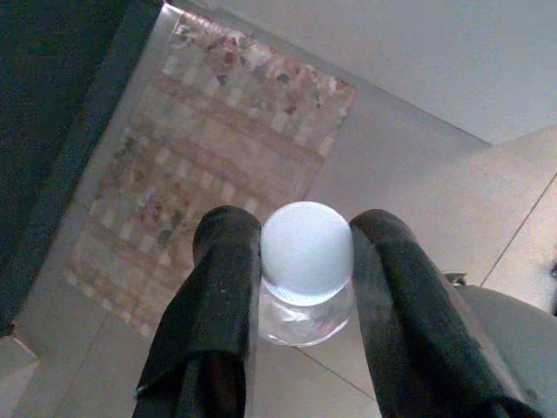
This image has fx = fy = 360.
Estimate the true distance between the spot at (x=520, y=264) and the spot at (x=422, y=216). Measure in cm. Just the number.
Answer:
18.0
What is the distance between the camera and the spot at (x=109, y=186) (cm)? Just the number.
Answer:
75.8
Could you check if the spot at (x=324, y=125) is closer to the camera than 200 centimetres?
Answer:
yes
